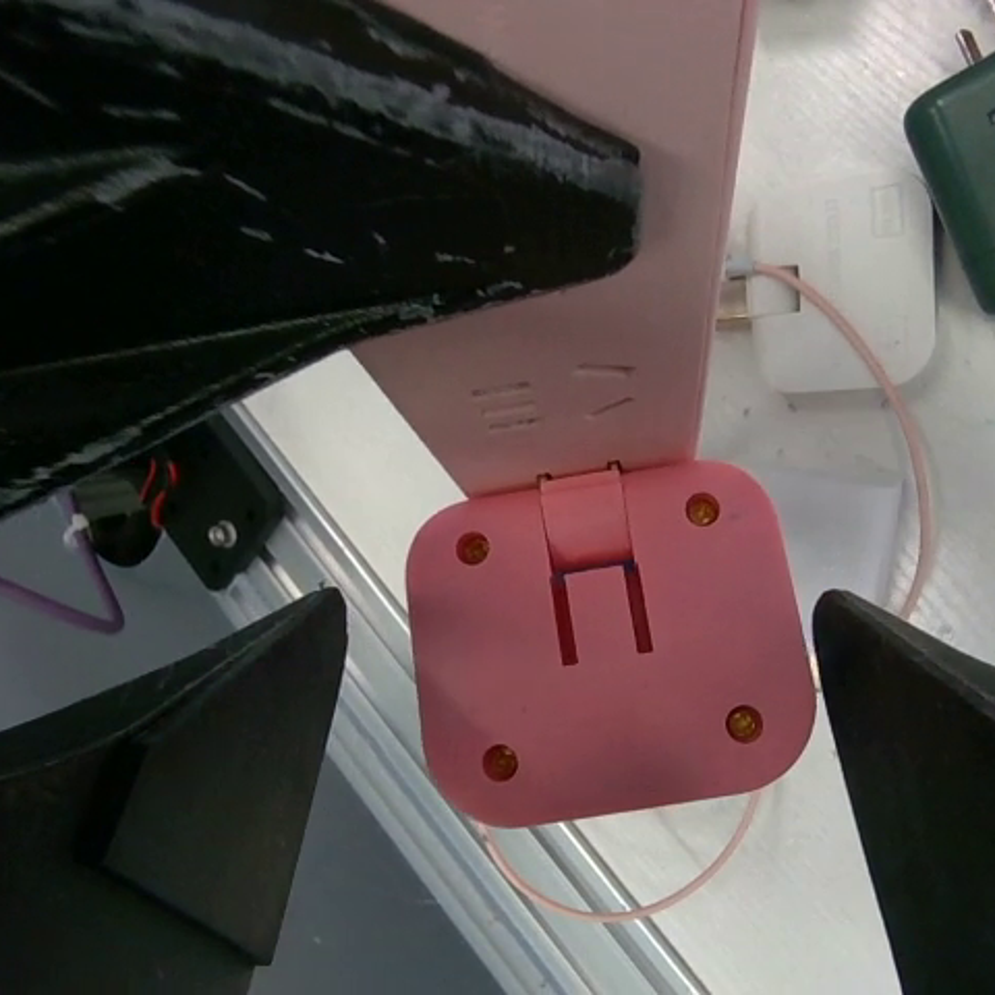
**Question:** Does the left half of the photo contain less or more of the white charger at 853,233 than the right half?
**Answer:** less

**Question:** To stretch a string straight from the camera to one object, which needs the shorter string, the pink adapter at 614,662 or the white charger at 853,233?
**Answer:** the pink adapter

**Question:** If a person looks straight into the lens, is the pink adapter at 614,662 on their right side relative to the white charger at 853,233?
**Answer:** yes

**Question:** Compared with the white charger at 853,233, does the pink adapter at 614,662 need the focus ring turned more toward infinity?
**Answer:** no

